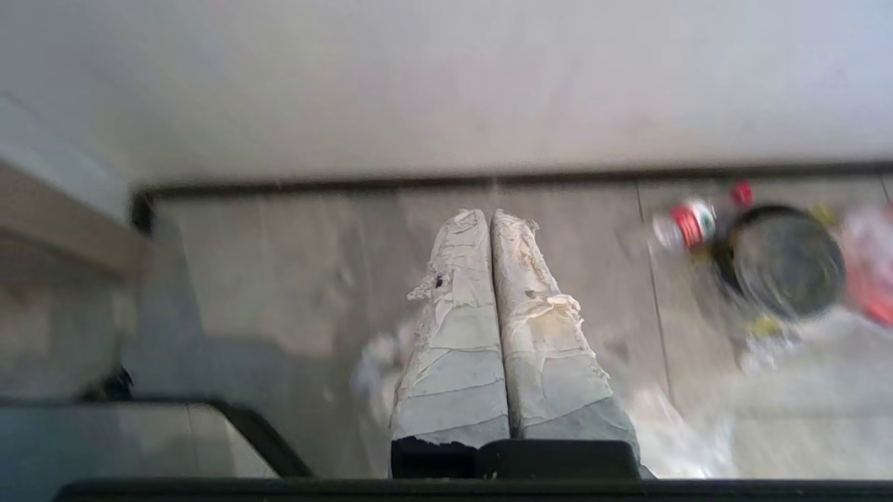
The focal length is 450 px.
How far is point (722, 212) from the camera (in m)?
0.689
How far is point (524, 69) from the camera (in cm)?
49.3
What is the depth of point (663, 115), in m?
0.583
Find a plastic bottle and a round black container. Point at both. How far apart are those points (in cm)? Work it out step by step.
Plastic bottle: pixel (680, 229), depth ~ 65.6 cm
Round black container: pixel (776, 249), depth ~ 63.4 cm
Difference in the image plane ~ 13.1 cm
Depth difference = 65.6 - 63.4 = 2.2 cm
Distance = sqrt(difference in the image plane**2 + depth difference**2) = sqrt(13.1**2 + 2.2**2) = 13.3 cm
